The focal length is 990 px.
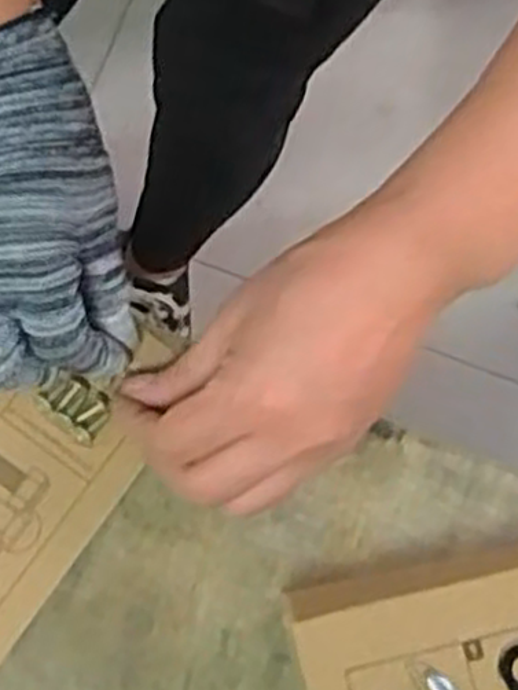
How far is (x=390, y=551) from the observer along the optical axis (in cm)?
44.7

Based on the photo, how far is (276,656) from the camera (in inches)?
16.79

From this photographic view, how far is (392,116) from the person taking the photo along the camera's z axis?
4.515ft

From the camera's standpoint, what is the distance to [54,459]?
42.2 centimetres

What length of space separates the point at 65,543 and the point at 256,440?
4.02 inches

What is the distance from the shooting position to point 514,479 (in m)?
0.47

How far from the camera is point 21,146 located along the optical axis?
1.184 ft

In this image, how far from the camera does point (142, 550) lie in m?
0.43

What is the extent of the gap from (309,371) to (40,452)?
129 mm

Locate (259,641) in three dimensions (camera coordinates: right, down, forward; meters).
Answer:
(-0.001, 0.127, 0.426)

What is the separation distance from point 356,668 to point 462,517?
10.6 centimetres

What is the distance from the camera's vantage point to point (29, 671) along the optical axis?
1.319ft

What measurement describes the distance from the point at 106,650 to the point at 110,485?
69mm

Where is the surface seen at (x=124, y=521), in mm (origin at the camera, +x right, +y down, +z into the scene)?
(-59, 77, 427)

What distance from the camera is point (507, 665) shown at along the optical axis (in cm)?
39.8

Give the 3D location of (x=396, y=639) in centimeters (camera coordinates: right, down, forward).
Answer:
(5.1, 11.3, 38.9)
